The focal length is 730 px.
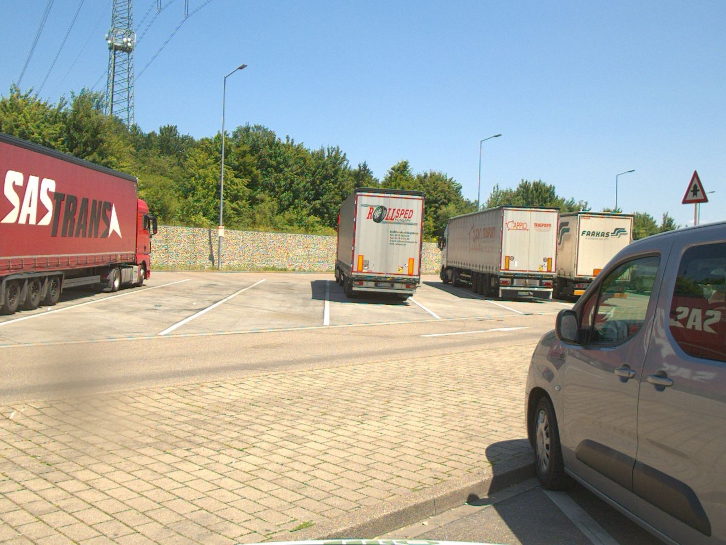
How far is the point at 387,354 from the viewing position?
12.4m

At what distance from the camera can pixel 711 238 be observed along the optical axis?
353 cm

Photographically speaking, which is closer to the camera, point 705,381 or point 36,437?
point 705,381

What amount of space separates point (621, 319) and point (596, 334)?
0.60 ft

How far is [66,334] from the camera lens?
14.7m

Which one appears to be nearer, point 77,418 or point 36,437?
point 36,437

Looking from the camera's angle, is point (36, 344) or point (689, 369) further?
point (36, 344)

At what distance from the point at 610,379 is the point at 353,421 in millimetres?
2957

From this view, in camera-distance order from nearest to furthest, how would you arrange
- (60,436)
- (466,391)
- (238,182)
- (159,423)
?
(60,436) < (159,423) < (466,391) < (238,182)

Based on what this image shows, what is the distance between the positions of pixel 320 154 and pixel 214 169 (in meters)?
11.1

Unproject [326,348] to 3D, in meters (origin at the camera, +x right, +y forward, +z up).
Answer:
(-0.67, 13.29, -1.32)

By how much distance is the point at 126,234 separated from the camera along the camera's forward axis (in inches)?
1042

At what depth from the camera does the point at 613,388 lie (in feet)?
14.0

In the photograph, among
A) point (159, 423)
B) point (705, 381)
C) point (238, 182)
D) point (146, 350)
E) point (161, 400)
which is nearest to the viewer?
point (705, 381)

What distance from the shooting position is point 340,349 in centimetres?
1316

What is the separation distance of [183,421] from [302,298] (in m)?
21.2

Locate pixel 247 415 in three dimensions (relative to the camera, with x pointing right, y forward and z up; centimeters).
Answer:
(-107, 676, -126)

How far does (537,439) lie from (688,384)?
2412mm

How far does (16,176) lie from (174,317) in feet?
16.3

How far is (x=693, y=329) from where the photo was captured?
352 centimetres

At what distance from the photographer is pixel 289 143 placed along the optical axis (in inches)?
2311

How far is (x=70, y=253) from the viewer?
20.9 metres

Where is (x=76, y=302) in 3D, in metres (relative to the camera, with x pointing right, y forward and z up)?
(-8.40, 21.25, -0.85)
